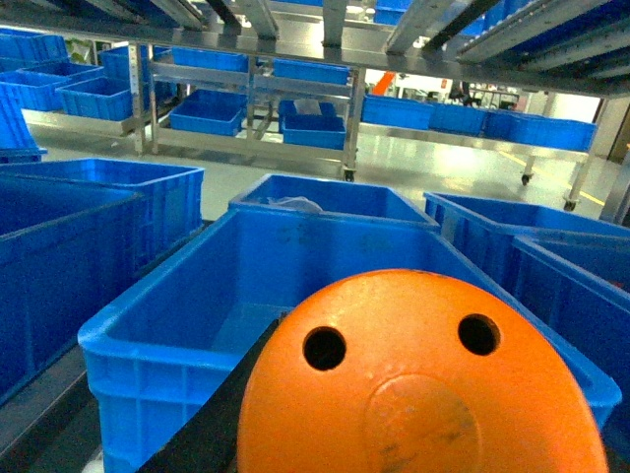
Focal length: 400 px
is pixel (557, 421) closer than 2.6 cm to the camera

nope

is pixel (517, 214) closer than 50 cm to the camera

nope

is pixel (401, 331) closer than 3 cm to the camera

nope

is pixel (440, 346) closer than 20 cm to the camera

yep

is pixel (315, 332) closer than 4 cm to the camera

nope

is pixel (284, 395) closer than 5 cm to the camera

nope

